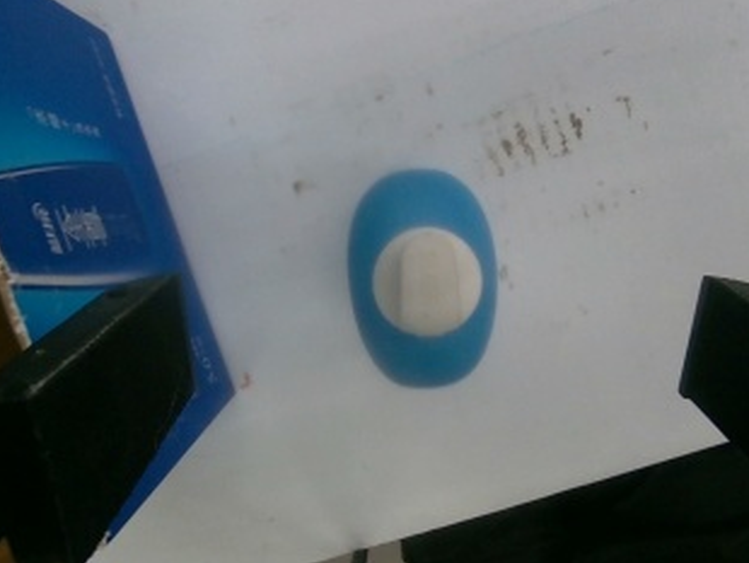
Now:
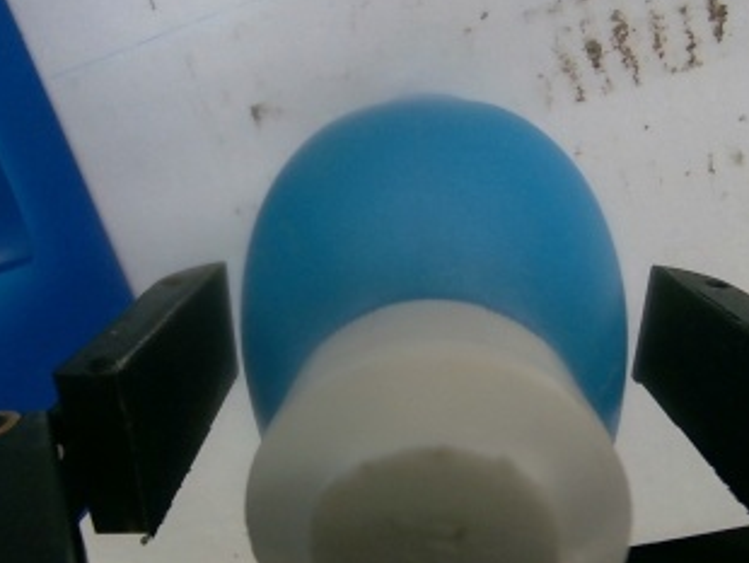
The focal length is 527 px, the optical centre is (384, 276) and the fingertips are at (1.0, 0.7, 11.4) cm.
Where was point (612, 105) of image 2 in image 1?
[520, 177]
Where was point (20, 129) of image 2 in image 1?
[149, 198]
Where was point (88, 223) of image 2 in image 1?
[181, 260]
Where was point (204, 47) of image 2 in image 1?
[264, 146]
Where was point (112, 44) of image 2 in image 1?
[204, 146]
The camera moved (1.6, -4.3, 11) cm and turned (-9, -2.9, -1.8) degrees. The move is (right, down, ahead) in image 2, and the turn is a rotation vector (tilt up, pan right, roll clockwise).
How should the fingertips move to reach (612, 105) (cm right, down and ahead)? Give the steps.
Match in image 1: (520, 177)
Lens distortion: small
Corrected for the turn = (520, 177) rotated by (9, 2.9, 1.8) degrees = (560, 91)
Parallax in x = 560 - 612 = -52 px
Pixels from centre = 560 - 384 = 176 px
Depth = (focal length × move right - pixels from centre × move ahead) / parallax = (527 × 1.6 - 176 × 11) / (-52) = (843.2 - 1936) / (-52) = -1092.8 / (-52) = 21.0 cm
Right of the camera = (x - centre x) × depth / focal length = (612 - 384) × 21.0 / 527 = 9.1 cm
Down from the camera = (y - centre y) × depth / focal length = (105 - 276) × 21.0 / 527 = -6.8 cm
From the fingertips = (right, down, depth) - fingertips = (9.1, -6.8, 21.0) - (1.0, 0.7, 11.4) = (8.1, -7.5, 9.6) cm
Between the fingers? no
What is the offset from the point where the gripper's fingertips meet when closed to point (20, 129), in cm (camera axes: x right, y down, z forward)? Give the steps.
Match in image 1: (149, 198)
Lens distortion: small
Corrected for the turn = (149, 198) rotated by (9, 2.9, 1.8) degrees = (176, 106)
Parallax in x = 176 - 20 = 156 px
Pixels from centre = 176 - 384 = -208 px
Depth = (focal length × move right - pixels from centre × move ahead) / parallax = (527 × 1.6 - (-208) × 11) / 156 = (843.2 - (-2288)) / 156 = 3131.2 / 156 = 20.1 cm
Right of the camera ≈ -14.1 cm
Down from the camera ≈ -5.7 cm
From the fingertips = (right, down, depth) - fingertips = (-14.1, -5.7, 20.1) - (1.0, 0.7, 11.4) = (-15.1, -6.4, 8.7) cm
Between the fingers? no
